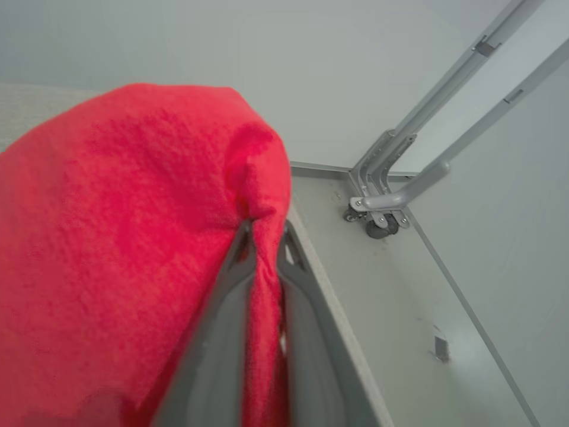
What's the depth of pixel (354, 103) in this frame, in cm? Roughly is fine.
Roughly 69 centimetres from the viewpoint.

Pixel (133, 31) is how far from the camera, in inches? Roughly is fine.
17 inches or so.

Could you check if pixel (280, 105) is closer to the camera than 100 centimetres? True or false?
true

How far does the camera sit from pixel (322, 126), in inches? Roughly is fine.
Somewhere near 29 inches.

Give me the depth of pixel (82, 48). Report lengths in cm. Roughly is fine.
Estimated at 42 centimetres.

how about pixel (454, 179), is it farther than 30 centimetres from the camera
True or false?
true

